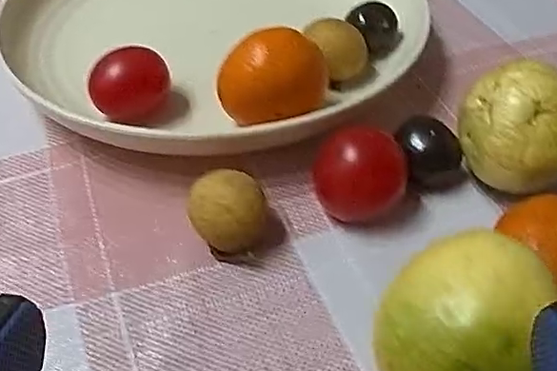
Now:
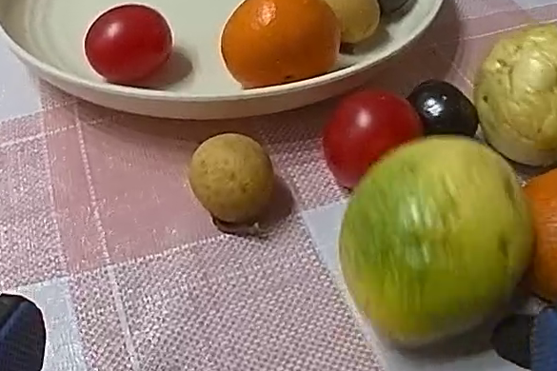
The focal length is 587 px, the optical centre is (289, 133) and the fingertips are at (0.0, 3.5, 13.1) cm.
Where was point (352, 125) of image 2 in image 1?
[341, 159]
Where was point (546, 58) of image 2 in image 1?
[523, 94]
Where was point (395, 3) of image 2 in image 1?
[382, 41]
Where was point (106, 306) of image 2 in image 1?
[111, 331]
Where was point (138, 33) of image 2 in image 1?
[138, 74]
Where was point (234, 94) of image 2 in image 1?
[229, 132]
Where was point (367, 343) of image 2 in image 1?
[354, 363]
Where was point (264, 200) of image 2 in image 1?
[258, 231]
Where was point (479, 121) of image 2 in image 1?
[463, 154]
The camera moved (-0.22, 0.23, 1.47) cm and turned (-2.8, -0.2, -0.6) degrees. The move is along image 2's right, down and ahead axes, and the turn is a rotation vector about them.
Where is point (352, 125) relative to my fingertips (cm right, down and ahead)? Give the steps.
In image 1: (341, 159)
Lens distortion: small
Corrected for the turn = (341, 159) rotated by (2.8, 0.2, 0.6) degrees = (343, 131)
Disparity in x = 343 - 352 = -9 px, too small to triangulate
Depth ≈ 21.0 cm
Right of the camera = (x - centre x) · depth / focal length = (352 - 289) · 21.0 / 587 = 2.3 cm
Down from the camera = (y - centre y) · depth / focal length = (125 - 133) · 21.0 / 587 = -0.3 cm
Offset = (right, down, depth) - fingertips = (2.3, -0.3, 21.0) - (0.0, 3.5, 13.1) = (2.3, -3.8, 7.9) cm
Between the fingers? no
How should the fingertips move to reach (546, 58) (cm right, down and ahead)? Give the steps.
In image 1: (523, 94)
Lens distortion: too large to triangulate
Depth ≈ 21.0 cm
Right of the camera ≈ 9.9 cm
Down from the camera ≈ -2.9 cm
Offset = (right, down, depth) - fingertips = (9.9, -2.9, 21.0) - (0.0, 3.5, 13.1) = (9.9, -6.4, 7.9) cm
Between the fingers? no
